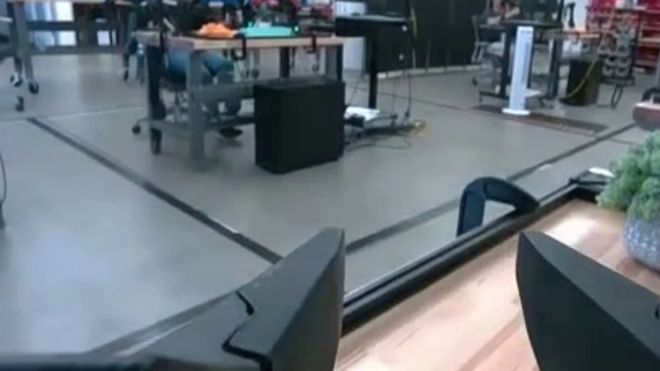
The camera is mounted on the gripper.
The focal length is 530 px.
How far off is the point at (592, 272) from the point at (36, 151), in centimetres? 426.3 centimetres
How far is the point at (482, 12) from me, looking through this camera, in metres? 5.009 metres
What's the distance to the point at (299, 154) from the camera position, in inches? 131.0 inches
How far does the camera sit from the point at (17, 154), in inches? 147.5 inches
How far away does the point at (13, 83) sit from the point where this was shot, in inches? 206.6 inches
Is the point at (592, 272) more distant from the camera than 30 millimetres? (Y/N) Y
